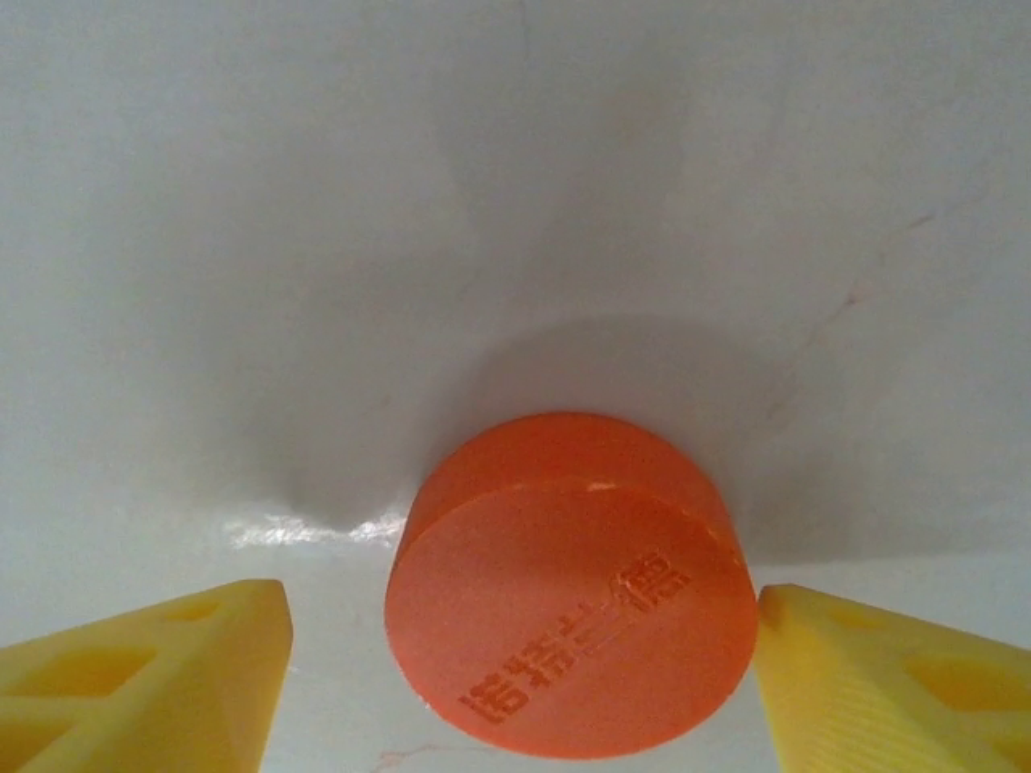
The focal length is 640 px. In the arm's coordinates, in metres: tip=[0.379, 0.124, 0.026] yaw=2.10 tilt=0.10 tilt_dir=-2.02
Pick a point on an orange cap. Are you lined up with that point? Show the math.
Orange cap: at (574, 619)
Spot straight below the gripper: (521, 612)
Gap right in the image ≈ 0.007 m
Gap up in the image ≈ 0.005 m
Image right, in the arm's axes = (cos(yaw), sin(yaw)) = (cos(2.10), sin(2.10)) = (-0.505, 0.863)
Image up, in the arm's axes = (-sin(yaw), cos(yaw)) = (-0.863, -0.505)
Move = gap right * image right + gap up * image up = 0.007 * (-0.505, 0.863) + 0.005 * (-0.863, -0.505) = (-0.008, 0.004) m
Goal = tip + move = (0.379, 0.124) + (-0.008, 0.004) = (0.371, 0.128) m
Length of the move = sqrt((-0.008)^2 + 0.004^2) = 0.009 m
Lined up (within 0.02 m)? 0.009 < 0.02, so yes
